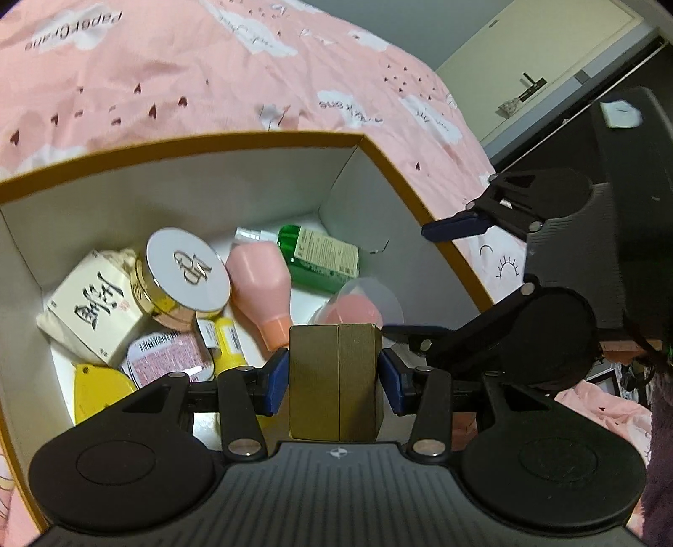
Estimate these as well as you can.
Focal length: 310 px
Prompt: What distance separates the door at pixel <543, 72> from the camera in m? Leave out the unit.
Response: 1.385

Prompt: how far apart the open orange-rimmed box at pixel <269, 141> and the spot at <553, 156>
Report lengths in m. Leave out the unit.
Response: 2.072

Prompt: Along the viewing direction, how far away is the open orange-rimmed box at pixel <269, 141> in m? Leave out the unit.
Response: 0.205

